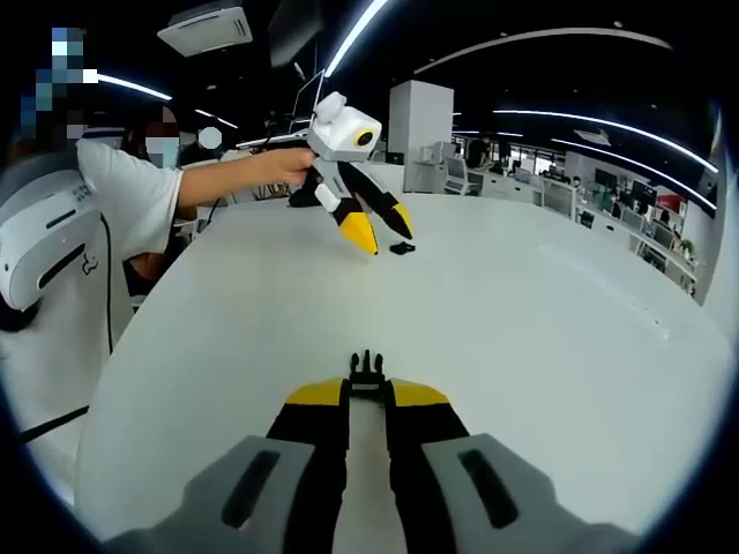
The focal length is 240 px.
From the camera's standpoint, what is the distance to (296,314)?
0.613ft

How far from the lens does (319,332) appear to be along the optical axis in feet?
0.56

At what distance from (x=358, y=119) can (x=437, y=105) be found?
547.1 cm

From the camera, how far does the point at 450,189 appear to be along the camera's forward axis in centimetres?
343.9

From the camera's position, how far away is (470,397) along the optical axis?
4.77 inches

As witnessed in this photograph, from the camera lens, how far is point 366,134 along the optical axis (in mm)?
264

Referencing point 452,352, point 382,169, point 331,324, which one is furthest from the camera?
point 382,169

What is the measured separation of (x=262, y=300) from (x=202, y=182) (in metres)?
0.25

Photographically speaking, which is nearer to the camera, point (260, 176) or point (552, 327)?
point (552, 327)

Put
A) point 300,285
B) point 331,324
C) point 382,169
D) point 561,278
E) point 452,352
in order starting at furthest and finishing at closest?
point 382,169, point 561,278, point 300,285, point 331,324, point 452,352

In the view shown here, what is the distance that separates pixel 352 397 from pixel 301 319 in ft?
0.27

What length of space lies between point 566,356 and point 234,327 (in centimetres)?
26.5

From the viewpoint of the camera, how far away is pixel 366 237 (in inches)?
10.33

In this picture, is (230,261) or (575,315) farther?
(230,261)

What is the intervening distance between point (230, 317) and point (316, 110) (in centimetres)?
24.6

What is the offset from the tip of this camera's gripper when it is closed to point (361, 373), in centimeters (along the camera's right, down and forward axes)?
(-1.5, 0.0, 0.4)

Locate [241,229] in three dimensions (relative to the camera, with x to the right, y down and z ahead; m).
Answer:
(-0.220, -0.084, 0.380)

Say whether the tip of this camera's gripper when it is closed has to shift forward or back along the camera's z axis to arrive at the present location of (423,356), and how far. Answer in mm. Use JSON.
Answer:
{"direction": "forward", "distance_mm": 25}

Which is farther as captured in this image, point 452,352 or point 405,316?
point 405,316

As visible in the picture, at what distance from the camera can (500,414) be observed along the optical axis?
0.11m

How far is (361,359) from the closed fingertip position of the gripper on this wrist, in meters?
0.03

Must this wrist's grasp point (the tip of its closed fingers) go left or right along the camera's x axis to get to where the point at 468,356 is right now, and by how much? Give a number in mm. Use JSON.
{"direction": "right", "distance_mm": 57}

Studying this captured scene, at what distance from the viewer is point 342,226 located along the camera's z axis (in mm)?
266

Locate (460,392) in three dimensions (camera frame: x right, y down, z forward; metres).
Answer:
(0.054, 0.068, 0.125)

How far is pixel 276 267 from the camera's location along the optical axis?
258 millimetres

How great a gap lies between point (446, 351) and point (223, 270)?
0.25 metres

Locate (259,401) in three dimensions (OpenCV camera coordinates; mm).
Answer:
(-61, 70, 115)
